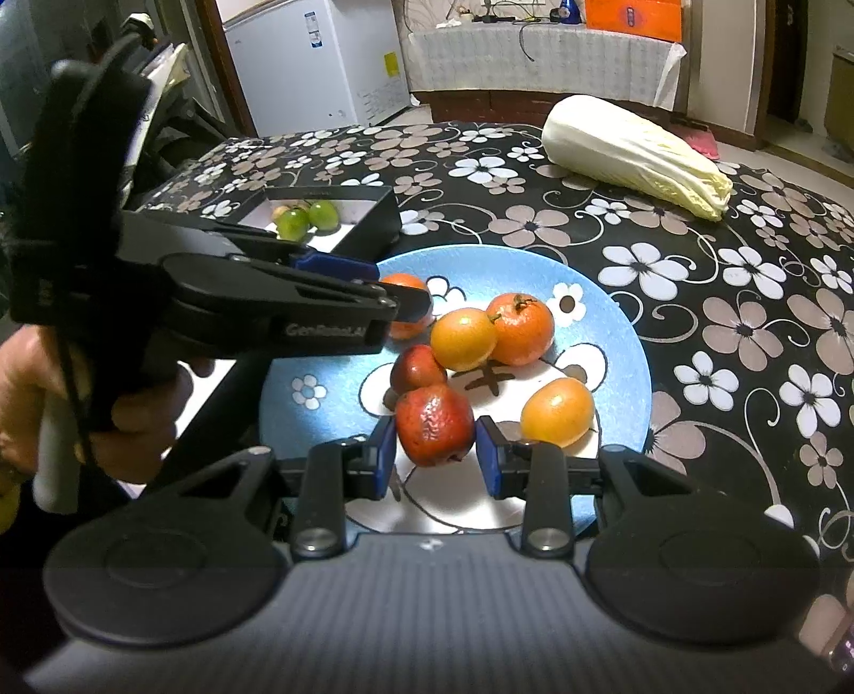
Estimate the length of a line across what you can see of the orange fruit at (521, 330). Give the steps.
Physical size ≈ 3.8 cm
Edge pixels: (517, 293), (526, 364)
Apparent size = sqrt((526 - 517)^2 + (364 - 293)^2) = 72 px
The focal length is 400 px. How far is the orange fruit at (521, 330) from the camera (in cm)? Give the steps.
Depth = focal length * physical size / apparent size = 400 * 3.8 / 72 = 21.1 cm
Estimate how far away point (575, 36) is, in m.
1.193
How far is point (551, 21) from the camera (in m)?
1.392
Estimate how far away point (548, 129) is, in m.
0.353
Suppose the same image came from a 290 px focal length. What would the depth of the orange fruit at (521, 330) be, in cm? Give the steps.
Depth = focal length * physical size / apparent size = 290 * 3.8 / 72 = 15.3 cm
